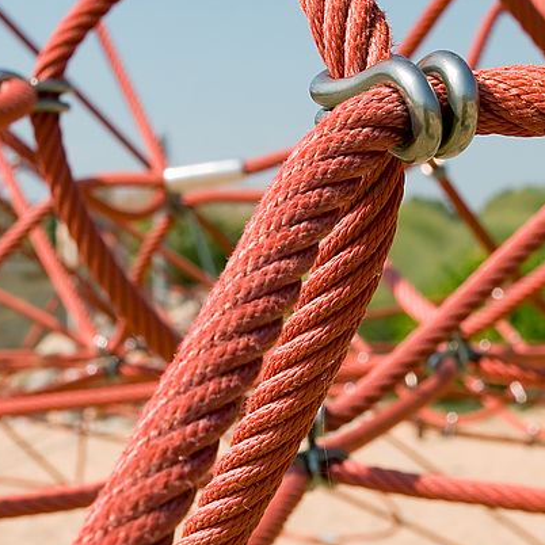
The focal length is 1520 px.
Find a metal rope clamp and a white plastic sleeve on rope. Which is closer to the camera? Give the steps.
Metal rope clamp: at (418, 101), depth ≈ 46.3 cm
White plastic sleeve on rope: at (202, 175), depth ≈ 110.2 cm
Comparison: 46.3 < 110.2
Answer: metal rope clamp
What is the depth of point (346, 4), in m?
0.488
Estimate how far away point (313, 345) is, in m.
0.471
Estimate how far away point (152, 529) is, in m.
0.450
